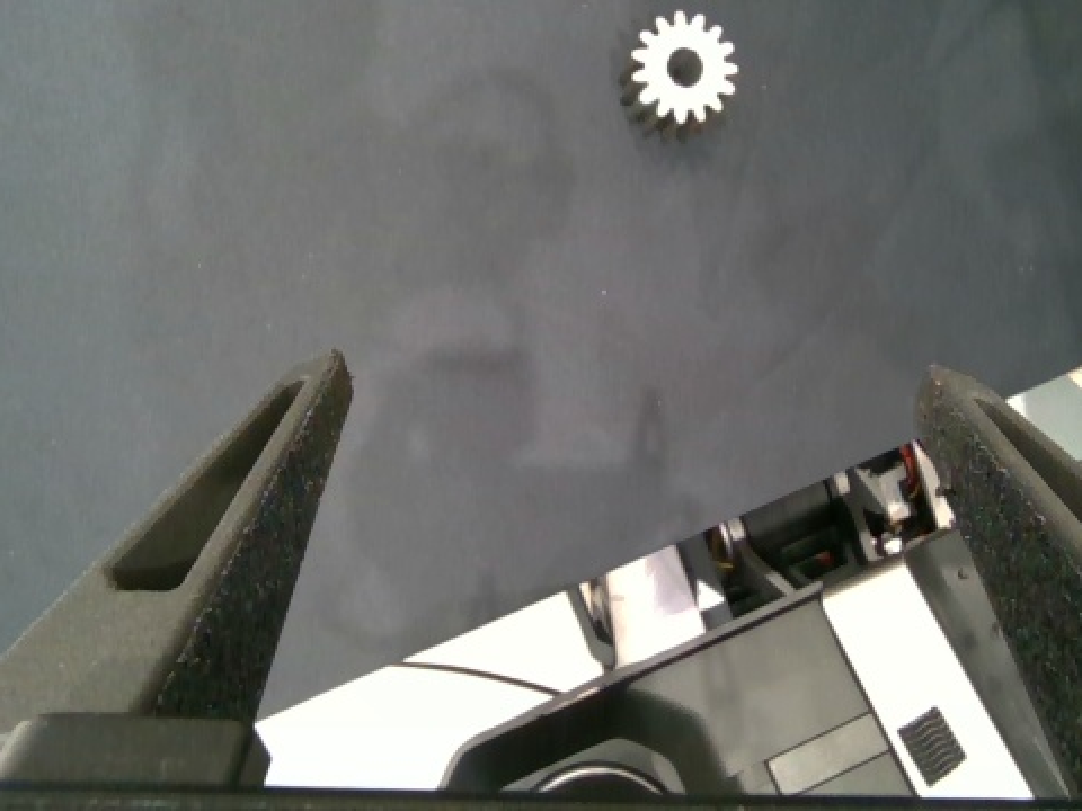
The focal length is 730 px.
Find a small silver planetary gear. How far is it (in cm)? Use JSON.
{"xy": [675, 79], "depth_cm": 30.1}
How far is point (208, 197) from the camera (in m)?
0.28
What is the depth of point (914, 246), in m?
0.34
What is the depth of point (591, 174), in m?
0.31
